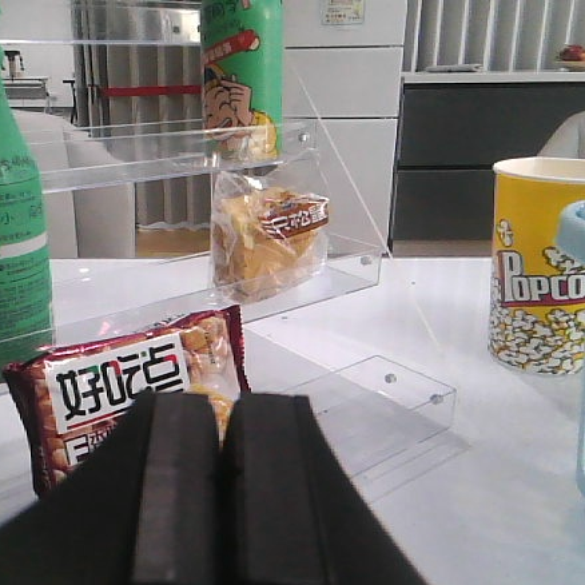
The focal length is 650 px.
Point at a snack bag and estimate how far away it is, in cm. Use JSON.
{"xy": [72, 390], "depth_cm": 33.7}
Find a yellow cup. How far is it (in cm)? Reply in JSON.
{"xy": [538, 286], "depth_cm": 56.0}
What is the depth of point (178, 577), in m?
0.07
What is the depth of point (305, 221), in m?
0.47
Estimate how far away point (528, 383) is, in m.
0.57
